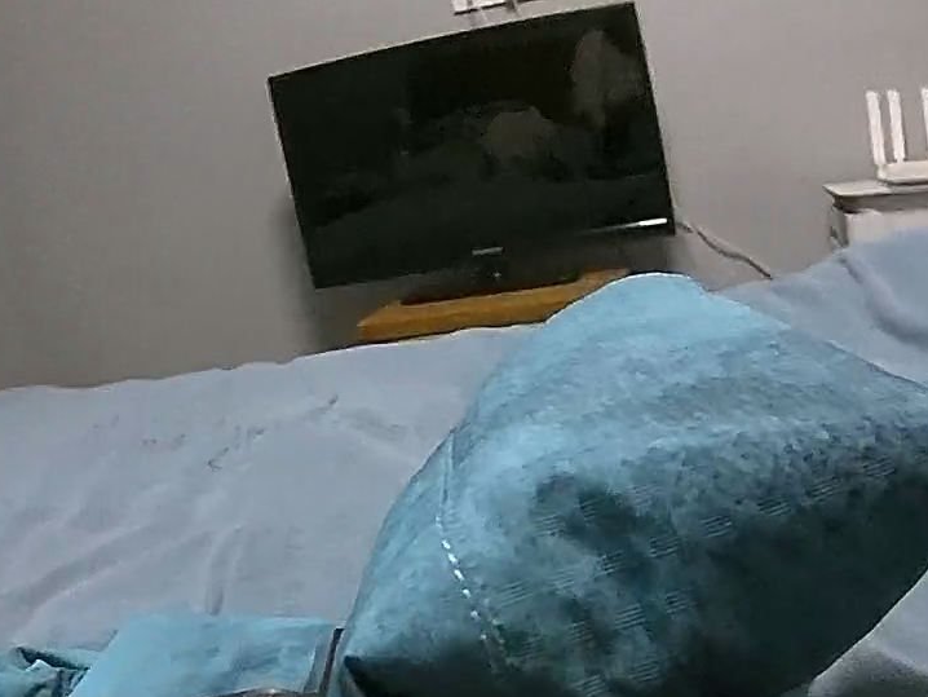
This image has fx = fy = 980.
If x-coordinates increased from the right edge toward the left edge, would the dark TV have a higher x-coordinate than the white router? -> yes
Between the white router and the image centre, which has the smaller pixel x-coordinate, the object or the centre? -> the centre
